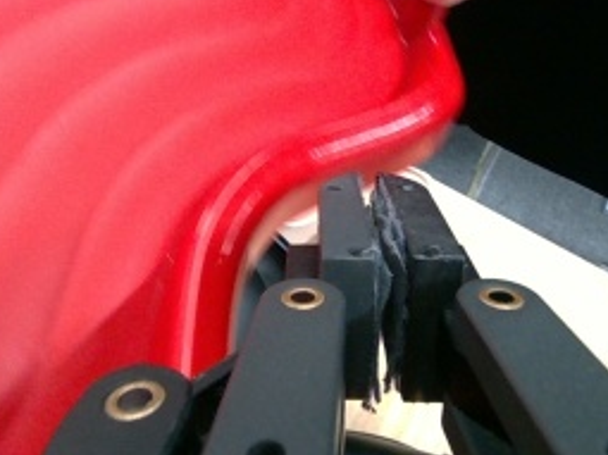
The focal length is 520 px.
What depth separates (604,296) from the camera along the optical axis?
0.559 m

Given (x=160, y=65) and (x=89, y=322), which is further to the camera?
(x=160, y=65)

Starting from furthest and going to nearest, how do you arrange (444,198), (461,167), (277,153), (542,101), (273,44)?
(461,167), (542,101), (444,198), (273,44), (277,153)

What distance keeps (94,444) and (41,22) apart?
10.2 cm

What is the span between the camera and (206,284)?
4.52 inches

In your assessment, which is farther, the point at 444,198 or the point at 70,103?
the point at 444,198

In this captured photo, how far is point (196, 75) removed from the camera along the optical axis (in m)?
0.140

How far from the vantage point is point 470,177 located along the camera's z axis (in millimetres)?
1491

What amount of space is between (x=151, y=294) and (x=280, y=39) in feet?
0.299

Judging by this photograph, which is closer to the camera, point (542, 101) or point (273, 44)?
point (273, 44)

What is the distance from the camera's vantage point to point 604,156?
1.367m

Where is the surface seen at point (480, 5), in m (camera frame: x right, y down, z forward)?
(0.423, -0.532, 1.209)

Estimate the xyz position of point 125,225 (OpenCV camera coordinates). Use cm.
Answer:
(-4.0, -0.1, 11.7)

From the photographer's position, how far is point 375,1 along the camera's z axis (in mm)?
198

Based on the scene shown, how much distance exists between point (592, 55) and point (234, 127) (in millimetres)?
1309

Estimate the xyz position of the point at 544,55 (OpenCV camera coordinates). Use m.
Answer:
(0.590, -0.421, 1.233)

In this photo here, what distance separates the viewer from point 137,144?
0.124 m

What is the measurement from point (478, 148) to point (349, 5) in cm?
149.0

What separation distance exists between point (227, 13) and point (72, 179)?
72 mm

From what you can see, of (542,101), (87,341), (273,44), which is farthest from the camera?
(542,101)

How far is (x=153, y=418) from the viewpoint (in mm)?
56

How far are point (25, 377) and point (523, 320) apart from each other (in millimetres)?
89

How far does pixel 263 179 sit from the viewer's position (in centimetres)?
12.7
